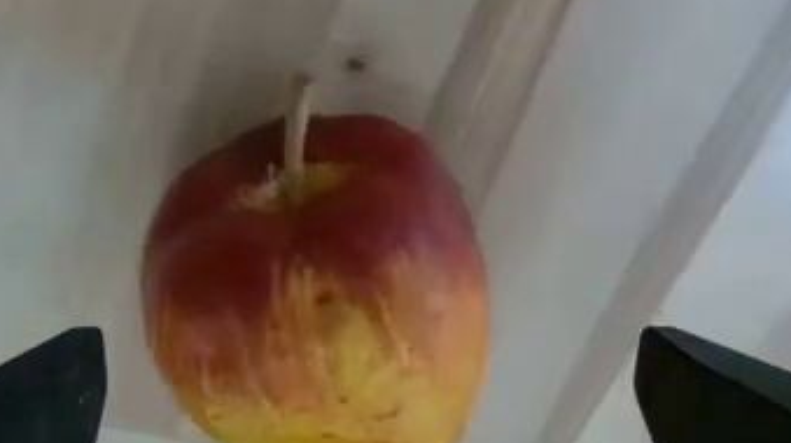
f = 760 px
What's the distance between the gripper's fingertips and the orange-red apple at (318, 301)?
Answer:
Roughly 33 millimetres
